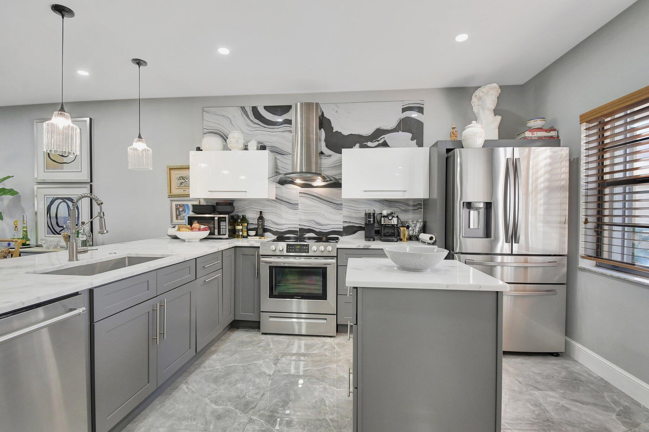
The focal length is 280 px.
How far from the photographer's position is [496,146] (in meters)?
2.79

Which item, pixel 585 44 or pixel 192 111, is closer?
pixel 585 44

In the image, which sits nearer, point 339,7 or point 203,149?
point 339,7

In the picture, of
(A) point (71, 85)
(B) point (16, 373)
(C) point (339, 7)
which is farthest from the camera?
(A) point (71, 85)

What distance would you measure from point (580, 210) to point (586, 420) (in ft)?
5.27

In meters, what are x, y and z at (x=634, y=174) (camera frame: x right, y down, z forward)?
(2.19, -0.29, 2.00)

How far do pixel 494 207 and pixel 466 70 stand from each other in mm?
1465

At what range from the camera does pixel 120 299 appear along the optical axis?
5.17 feet

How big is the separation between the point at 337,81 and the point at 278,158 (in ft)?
3.81

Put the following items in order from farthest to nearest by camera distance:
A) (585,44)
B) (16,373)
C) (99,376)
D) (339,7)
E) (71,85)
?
(71,85)
(585,44)
(339,7)
(99,376)
(16,373)

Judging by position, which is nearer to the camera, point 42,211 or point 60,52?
point 60,52

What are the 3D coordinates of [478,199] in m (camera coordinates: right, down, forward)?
(1.41, -0.15, 2.59)

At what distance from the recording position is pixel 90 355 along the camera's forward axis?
1.38 metres

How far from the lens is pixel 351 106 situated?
352 centimetres

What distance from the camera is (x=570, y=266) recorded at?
255 cm

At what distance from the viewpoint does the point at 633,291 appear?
1972mm

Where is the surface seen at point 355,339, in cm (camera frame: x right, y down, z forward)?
(15, 60, 137)

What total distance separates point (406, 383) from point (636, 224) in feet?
6.58

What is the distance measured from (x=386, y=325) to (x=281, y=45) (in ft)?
7.90

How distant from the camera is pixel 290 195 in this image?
3635mm

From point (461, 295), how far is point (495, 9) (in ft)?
6.64

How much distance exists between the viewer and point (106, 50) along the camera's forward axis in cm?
255

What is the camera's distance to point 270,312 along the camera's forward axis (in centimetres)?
301
